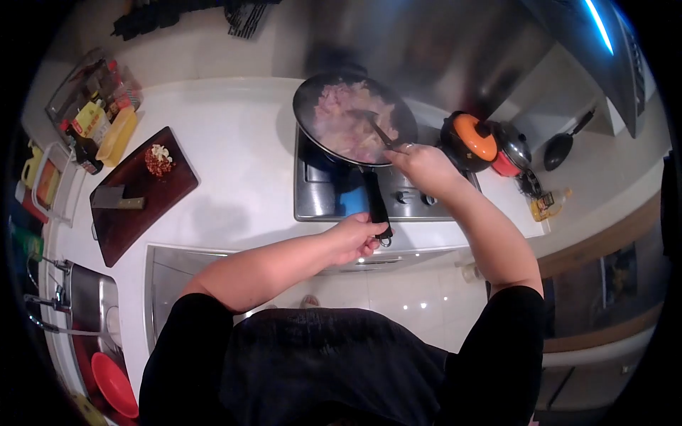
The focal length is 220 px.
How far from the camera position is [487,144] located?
1.925 feet

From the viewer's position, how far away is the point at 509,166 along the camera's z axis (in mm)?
805

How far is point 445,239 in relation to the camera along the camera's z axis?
652mm

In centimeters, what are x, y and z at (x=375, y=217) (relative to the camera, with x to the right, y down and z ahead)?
(5.6, 2.1, 38.2)

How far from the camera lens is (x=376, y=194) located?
409mm

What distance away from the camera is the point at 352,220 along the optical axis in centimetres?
33.5

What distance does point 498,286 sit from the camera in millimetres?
273

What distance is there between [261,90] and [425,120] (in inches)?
24.43

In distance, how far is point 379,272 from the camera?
138.6 cm

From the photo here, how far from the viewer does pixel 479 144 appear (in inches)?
22.98

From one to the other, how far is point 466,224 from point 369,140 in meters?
0.37

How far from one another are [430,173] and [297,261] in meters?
0.22

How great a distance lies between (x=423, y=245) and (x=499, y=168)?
2.228 feet

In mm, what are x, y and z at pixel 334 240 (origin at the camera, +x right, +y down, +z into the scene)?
(-14, 50, 308)

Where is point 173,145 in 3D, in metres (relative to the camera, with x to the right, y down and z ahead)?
(-0.506, -0.179, 0.483)

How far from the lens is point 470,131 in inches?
22.81
